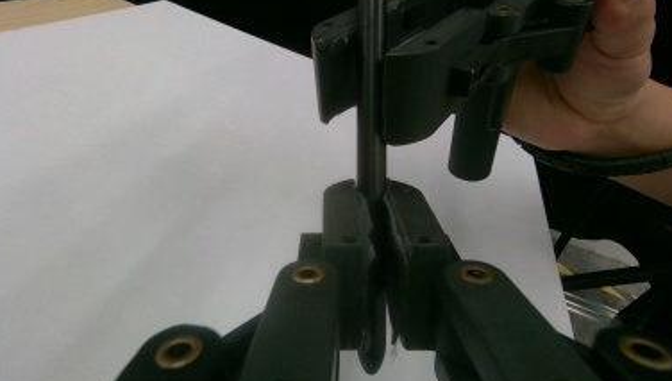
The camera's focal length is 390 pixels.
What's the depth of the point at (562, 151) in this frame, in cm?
23.3cm
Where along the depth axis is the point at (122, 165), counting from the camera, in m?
0.247m
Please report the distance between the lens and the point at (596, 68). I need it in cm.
17.2cm
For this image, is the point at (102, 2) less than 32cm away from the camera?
nope
